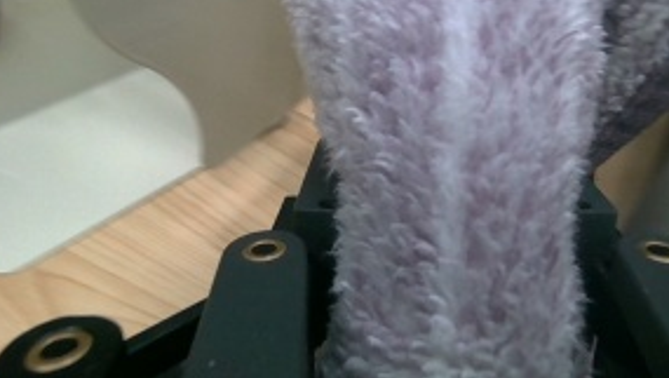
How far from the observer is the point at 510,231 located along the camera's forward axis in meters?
0.064

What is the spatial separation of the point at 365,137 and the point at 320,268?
23 mm

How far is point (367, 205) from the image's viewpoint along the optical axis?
71mm

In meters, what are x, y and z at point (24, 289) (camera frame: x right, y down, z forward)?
(-0.111, 0.036, 0.201)

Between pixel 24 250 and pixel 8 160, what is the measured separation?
0.055 m

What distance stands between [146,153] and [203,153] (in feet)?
0.101

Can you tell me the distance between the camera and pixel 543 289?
0.065 m

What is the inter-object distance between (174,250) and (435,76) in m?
0.168

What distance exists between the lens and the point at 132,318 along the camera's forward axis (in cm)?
19.1

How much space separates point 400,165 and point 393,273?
1.4cm

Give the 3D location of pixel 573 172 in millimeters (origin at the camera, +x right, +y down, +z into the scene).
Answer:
(33, -2, 66)

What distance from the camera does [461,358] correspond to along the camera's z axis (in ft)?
0.209

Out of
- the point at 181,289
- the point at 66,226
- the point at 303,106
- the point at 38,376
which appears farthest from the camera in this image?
the point at 303,106

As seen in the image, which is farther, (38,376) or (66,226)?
(66,226)

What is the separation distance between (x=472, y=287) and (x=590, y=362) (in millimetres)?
24

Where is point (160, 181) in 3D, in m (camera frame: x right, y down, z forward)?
(-0.075, -0.004, 0.233)

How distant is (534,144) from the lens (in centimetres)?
6.4

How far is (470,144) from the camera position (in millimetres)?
64

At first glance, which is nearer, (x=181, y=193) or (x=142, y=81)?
(x=181, y=193)

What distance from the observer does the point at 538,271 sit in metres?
0.065

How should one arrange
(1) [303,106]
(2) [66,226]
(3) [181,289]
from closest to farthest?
1. (3) [181,289]
2. (2) [66,226]
3. (1) [303,106]

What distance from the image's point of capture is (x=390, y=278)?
6.9 centimetres

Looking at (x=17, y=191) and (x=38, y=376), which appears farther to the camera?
(x=17, y=191)
